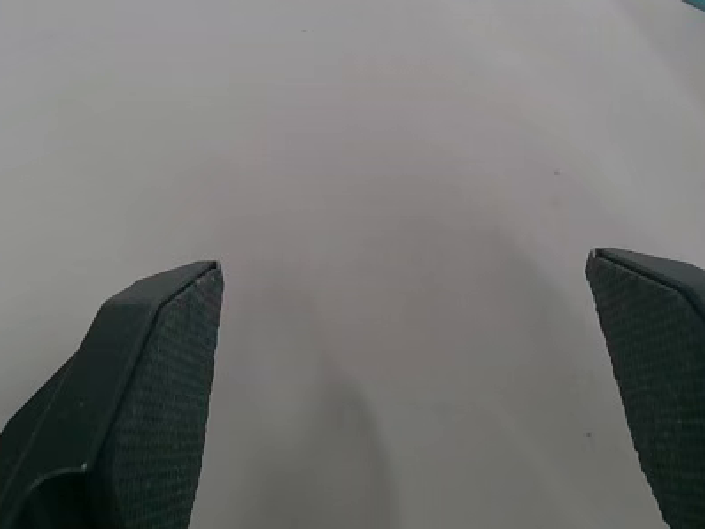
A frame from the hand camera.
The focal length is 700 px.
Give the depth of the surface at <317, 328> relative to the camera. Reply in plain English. 13.5 centimetres from the camera.
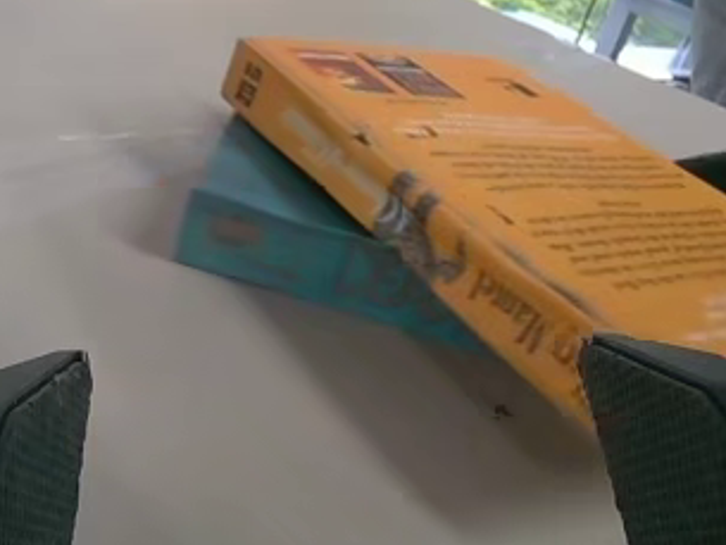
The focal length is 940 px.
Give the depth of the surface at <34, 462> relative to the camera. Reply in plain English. 8.1 centimetres from the camera.
